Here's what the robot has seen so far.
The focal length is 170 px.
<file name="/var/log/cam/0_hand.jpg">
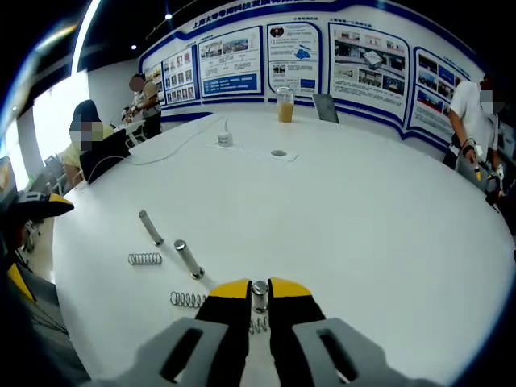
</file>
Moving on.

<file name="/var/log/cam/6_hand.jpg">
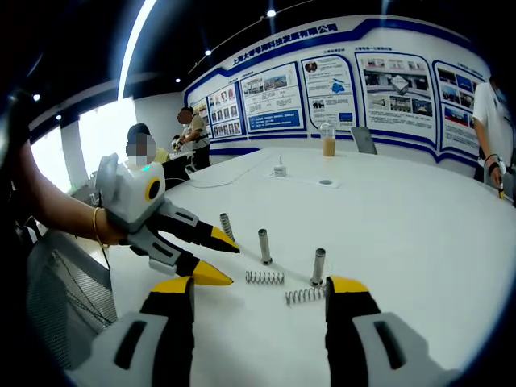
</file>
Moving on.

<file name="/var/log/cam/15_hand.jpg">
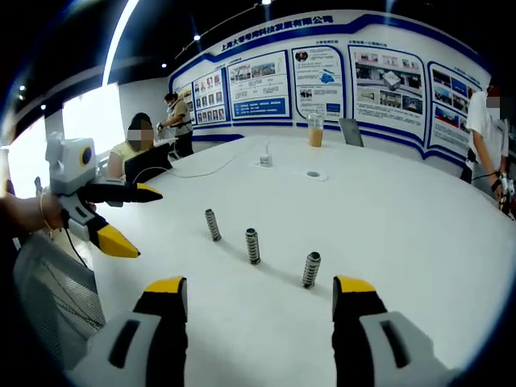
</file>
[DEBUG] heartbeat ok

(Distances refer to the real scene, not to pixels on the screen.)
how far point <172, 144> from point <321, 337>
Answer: About 99.4in.
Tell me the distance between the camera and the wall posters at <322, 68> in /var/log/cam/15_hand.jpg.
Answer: About 60.3in.
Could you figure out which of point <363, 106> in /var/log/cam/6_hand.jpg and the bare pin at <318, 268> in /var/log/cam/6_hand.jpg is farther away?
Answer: Point <363, 106> in /var/log/cam/6_hand.jpg.
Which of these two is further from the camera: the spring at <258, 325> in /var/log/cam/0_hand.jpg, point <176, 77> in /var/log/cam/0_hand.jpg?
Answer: Point <176, 77> in /var/log/cam/0_hand.jpg.
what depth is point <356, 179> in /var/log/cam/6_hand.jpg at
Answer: About 19.5in.
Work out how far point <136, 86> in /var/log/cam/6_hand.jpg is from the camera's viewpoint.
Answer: About 110.9in.
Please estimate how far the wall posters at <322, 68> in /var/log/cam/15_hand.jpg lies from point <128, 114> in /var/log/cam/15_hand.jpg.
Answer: About 177.2in.
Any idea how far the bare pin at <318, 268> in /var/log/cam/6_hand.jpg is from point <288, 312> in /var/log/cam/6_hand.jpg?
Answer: About 2.5in.
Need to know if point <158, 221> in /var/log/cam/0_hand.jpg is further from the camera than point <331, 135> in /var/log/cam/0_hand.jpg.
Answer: Nope.
